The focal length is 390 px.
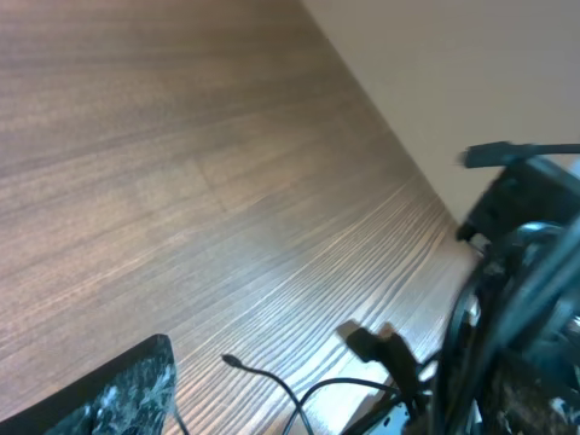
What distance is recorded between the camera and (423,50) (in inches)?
29.84

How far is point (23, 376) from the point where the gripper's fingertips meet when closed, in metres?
0.404

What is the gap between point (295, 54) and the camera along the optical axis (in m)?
0.799

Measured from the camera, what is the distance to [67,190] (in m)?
0.474

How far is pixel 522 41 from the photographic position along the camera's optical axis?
25.07 inches

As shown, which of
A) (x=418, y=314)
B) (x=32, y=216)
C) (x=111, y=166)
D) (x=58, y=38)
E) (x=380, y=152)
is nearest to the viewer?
(x=32, y=216)

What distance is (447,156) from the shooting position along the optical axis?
0.811 m

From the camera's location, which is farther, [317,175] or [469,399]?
[317,175]

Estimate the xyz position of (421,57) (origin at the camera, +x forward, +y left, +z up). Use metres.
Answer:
(0.767, -0.265, 0.324)

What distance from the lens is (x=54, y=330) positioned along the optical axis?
0.413 m

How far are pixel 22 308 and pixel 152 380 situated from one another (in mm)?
399

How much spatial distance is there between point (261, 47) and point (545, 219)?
2.281 feet

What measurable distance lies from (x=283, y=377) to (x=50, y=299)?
0.918 feet

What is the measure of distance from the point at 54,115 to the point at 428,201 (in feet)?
2.226

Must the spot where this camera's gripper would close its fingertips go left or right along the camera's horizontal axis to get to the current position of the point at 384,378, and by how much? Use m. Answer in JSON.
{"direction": "right", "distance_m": 0.137}

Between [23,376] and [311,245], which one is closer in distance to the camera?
[23,376]

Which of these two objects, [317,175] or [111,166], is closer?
[111,166]

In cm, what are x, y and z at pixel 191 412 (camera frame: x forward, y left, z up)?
(44.2, 10.7, -21.5)

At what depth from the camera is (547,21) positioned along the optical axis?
601 mm

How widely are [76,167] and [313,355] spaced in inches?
15.13

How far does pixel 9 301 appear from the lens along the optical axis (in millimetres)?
405

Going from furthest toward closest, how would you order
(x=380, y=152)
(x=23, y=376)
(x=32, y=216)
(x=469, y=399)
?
(x=380, y=152) > (x=32, y=216) > (x=23, y=376) > (x=469, y=399)

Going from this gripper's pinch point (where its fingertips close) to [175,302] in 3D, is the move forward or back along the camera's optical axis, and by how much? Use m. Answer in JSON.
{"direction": "forward", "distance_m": 0.387}

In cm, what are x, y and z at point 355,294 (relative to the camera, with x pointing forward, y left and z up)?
(62.4, -10.7, -12.4)

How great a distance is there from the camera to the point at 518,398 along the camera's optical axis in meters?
0.071

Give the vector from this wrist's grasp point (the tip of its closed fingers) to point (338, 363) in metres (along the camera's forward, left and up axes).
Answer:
(0.464, -0.063, -0.176)

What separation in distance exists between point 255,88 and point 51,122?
323mm
